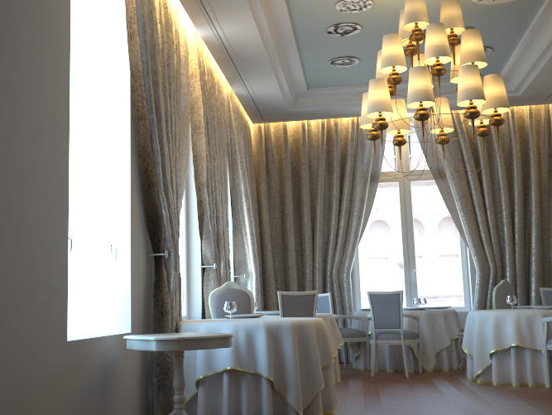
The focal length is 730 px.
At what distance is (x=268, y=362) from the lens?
617 centimetres

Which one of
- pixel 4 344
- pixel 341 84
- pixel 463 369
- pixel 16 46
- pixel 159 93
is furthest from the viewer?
pixel 341 84

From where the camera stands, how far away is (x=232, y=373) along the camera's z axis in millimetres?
6212

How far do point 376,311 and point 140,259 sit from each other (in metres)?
4.38

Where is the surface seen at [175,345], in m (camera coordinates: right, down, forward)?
(-0.70, 0.95, 5.07)

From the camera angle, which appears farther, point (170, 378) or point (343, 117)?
point (343, 117)

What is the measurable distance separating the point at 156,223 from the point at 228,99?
14.9 feet

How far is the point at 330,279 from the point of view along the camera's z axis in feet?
40.0

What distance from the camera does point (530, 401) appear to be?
286 inches

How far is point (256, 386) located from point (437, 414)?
5.21 ft

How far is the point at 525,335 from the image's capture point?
8.53 meters

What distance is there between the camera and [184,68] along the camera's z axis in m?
8.03

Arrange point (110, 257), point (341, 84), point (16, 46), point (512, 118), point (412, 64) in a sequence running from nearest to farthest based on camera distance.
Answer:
point (16, 46), point (110, 257), point (412, 64), point (341, 84), point (512, 118)

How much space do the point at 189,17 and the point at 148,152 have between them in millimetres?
2184

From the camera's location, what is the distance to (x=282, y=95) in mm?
11083

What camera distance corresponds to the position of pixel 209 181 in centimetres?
883

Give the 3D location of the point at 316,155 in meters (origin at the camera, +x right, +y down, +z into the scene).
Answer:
(0.69, -0.90, 12.75)

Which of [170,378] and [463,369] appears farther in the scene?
[463,369]

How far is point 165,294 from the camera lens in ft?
21.3

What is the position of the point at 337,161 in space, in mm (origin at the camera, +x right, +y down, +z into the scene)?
(1026, -784, 12472)

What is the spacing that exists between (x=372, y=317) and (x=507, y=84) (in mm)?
4372

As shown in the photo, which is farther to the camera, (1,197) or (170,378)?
(170,378)

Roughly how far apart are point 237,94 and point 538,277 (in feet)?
18.0
